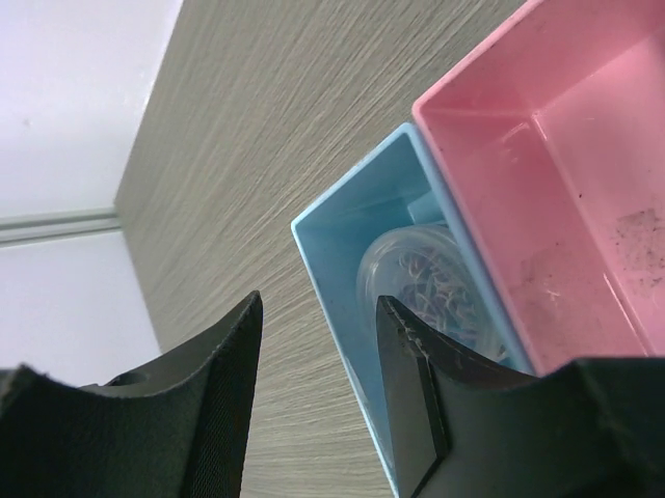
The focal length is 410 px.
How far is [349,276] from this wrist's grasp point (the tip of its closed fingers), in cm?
2.6

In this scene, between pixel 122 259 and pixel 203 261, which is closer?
pixel 203 261

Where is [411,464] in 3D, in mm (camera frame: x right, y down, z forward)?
(18, 49, 94)

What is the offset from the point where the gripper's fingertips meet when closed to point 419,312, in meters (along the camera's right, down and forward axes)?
(0.035, 0.005, 0.003)

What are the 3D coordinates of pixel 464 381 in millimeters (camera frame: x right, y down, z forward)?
(22, 22, 69)

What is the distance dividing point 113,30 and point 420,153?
36.7 centimetres

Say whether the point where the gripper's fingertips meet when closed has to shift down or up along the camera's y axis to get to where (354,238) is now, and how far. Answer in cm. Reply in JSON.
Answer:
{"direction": "up", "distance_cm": 2.4}

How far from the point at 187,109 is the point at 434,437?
1.229 ft

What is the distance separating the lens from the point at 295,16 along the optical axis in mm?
246

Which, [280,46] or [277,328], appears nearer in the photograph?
[280,46]

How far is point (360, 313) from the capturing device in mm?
168

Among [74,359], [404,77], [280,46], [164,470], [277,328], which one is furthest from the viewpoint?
[74,359]

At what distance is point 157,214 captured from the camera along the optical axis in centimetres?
47.9

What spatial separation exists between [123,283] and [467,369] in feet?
2.046

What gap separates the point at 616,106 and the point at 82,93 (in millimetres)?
452

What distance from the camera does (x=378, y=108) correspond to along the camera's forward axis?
21.3cm

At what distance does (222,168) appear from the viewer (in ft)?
1.136

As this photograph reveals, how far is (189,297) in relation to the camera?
1.484ft

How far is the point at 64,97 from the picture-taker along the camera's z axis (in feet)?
1.311

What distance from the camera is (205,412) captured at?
74mm

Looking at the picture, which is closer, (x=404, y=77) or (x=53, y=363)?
(x=404, y=77)

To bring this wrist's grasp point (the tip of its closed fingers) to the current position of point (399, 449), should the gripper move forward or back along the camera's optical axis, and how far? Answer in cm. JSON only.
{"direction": "back", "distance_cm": 4.2}

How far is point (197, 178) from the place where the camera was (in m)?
0.383

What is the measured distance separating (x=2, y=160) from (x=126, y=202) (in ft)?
0.479

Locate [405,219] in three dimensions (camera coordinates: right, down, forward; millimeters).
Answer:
(35, -16, 200)

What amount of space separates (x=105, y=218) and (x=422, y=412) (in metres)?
0.647

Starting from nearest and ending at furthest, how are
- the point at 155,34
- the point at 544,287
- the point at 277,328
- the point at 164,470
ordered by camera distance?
the point at 164,470
the point at 544,287
the point at 277,328
the point at 155,34
